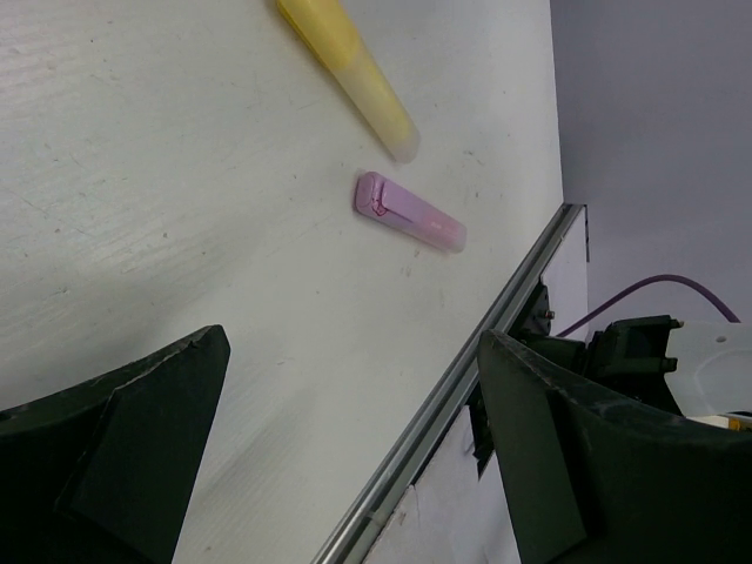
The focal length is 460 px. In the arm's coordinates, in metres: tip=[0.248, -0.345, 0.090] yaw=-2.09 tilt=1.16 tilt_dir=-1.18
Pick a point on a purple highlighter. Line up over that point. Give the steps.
Purple highlighter: at (409, 215)
Going straight down, the gripper lands at: (216, 319)
Error right in the image ≈ 0.118 m
Error up in the image ≈ 0.049 m
Image right, in the arm's axes = (cos(yaw), sin(yaw)) = (cos(-2.09), sin(-2.09)) = (-0.496, -0.868)
Image up, in the arm's axes = (-sin(yaw), cos(yaw)) = (0.868, -0.496)
Move = error right × image right + error up × image up = 0.118 × (-0.496, -0.868) + 0.049 × (0.868, -0.496) = (-0.016, -0.127) m
Target = tip + move = (0.248, -0.345) + (-0.016, -0.127) = (0.232, -0.472) m
Length of the move = √((-0.016)² + (-0.127)²) = 0.128 m
Already lined up (within 0.02 m)? 0.128 ≥ 0.02, so no
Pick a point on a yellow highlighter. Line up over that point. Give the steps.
Yellow highlighter: at (353, 71)
Going straight down, the gripper lands at: (216, 319)
Error right in the image ≈ 0.063 m
Error up in the image ≈ 0.115 m
Image right, in the arm's axes = (cos(yaw), sin(yaw)) = (cos(-2.09), sin(-2.09)) = (-0.496, -0.868)
Image up, in the arm's axes = (-sin(yaw), cos(yaw)) = (0.868, -0.496)
Move = error right × image right + error up × image up = 0.063 × (-0.496, -0.868) + 0.115 × (0.868, -0.496) = (0.069, -0.112) m
Target = tip + move = (0.248, -0.345) + (0.069, -0.112) = (0.317, -0.457) m
Length of the move = √(0.069² + (-0.112)²) = 0.132 m
Already lined up (within 0.02 m)? 0.132 ≥ 0.02, so no
